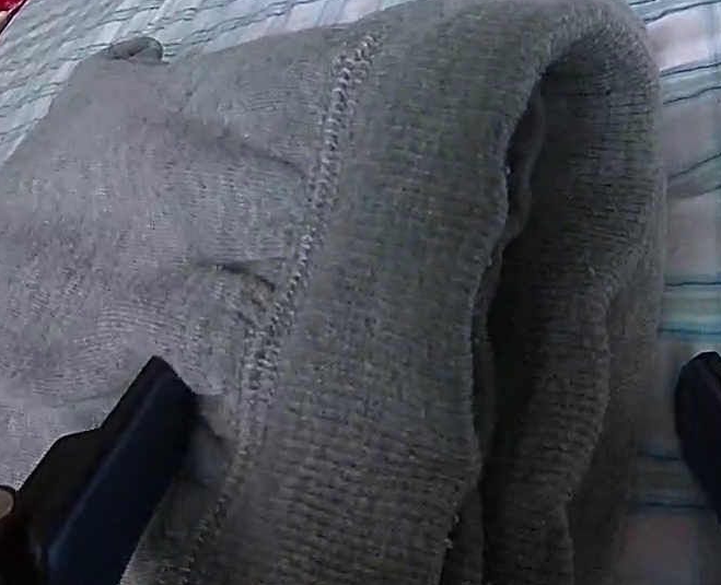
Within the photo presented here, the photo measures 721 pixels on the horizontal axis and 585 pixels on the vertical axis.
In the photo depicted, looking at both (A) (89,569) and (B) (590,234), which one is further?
(B) (590,234)

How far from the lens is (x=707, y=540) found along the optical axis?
9.0cm

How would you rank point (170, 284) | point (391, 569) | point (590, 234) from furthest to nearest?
point (170, 284) > point (590, 234) > point (391, 569)

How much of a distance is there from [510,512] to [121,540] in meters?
0.053

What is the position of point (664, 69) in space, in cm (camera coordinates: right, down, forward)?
(8.1, -5.8, 15.9)

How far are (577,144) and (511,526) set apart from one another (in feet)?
0.195

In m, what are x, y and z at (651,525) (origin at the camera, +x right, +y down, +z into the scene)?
(0.045, 0.039, 0.096)

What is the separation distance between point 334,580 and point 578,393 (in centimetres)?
4.3

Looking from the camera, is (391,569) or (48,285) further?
(48,285)

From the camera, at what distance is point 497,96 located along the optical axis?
3.39 inches

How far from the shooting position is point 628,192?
0.100m

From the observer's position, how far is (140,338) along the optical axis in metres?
0.123

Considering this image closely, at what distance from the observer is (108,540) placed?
0.081 meters

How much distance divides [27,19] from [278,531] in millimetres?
756

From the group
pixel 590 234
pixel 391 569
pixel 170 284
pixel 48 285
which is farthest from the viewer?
pixel 48 285

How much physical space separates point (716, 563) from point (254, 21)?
0.314 metres

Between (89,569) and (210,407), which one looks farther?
(210,407)

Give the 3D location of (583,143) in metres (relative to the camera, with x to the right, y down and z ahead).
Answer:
(0.035, -0.023, 0.101)

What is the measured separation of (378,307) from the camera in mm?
84

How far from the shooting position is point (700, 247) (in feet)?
0.393

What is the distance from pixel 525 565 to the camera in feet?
0.285

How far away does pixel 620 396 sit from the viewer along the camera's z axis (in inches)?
4.01
